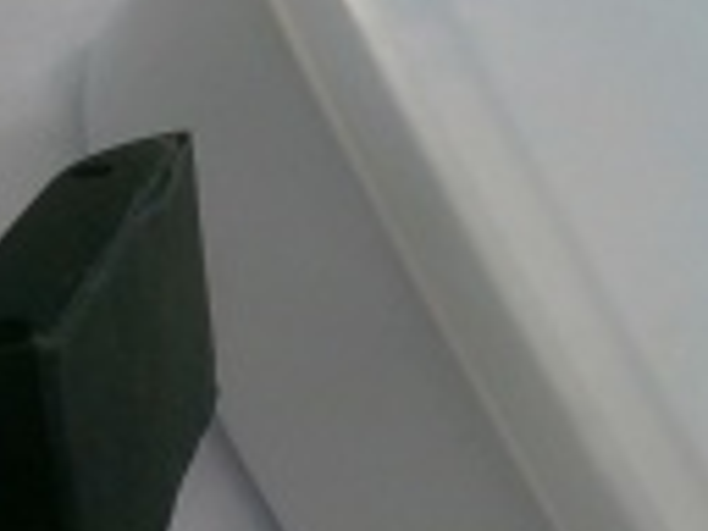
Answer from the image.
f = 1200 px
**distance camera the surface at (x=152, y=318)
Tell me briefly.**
92 millimeters from the camera.

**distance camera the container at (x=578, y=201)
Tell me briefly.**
114 millimeters from the camera.

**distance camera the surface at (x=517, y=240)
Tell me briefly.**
107 millimeters from the camera.

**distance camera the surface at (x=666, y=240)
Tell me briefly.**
120 millimeters from the camera.

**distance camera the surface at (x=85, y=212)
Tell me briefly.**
91 millimeters from the camera.

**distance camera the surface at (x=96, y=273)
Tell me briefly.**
81 millimeters from the camera.

